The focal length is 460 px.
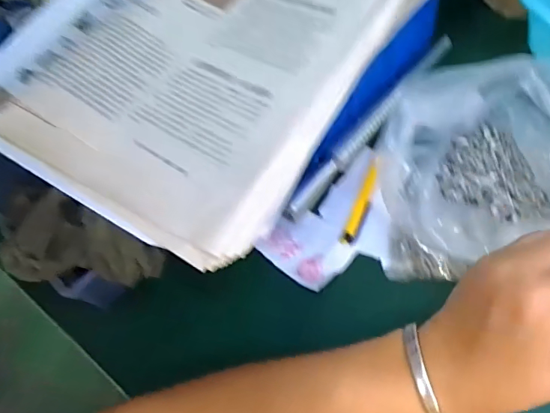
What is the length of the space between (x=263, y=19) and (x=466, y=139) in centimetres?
18.3

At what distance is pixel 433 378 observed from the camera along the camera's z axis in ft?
0.706

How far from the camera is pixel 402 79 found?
1.316 feet

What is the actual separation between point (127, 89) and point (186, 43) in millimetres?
52

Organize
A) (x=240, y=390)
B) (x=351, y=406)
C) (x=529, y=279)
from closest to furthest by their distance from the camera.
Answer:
(x=529, y=279) < (x=351, y=406) < (x=240, y=390)

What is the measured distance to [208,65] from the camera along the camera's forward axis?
325 millimetres

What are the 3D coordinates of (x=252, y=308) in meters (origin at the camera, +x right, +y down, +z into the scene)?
(-0.013, 0.073, 0.340)

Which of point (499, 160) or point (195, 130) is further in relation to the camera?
point (499, 160)

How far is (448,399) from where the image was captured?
0.699 ft

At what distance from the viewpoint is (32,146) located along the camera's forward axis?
1.032 feet

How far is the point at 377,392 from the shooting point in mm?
234

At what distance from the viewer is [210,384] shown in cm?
27.6

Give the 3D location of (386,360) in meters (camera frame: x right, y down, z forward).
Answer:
(0.060, 0.082, 0.237)

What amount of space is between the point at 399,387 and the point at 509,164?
200 mm

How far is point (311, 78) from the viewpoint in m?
0.297

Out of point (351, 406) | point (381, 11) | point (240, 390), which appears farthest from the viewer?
point (381, 11)

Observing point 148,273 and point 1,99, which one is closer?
point 148,273

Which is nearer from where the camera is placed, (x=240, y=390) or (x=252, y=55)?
(x=240, y=390)

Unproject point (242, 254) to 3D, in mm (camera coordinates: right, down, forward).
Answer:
(-16, 27, 268)

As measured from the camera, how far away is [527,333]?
0.188 m

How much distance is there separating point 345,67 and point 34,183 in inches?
8.20

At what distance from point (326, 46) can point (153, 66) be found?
121mm

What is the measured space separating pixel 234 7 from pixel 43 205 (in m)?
0.185
